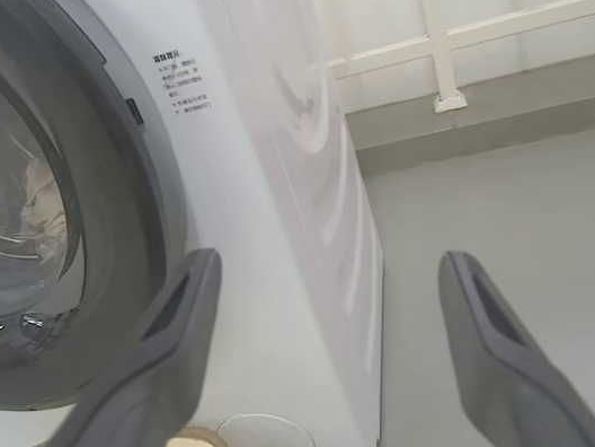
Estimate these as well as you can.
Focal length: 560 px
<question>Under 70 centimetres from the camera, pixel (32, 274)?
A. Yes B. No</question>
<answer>A</answer>
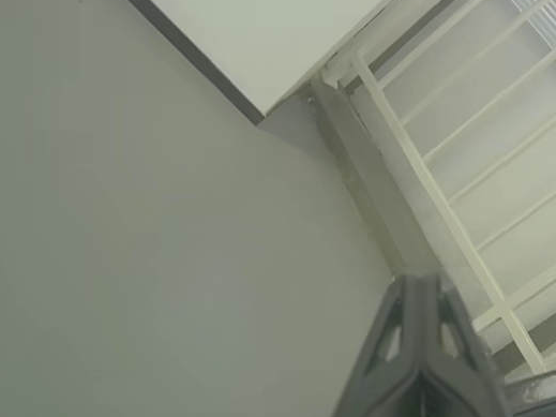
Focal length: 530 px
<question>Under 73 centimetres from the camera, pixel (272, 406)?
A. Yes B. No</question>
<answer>B</answer>
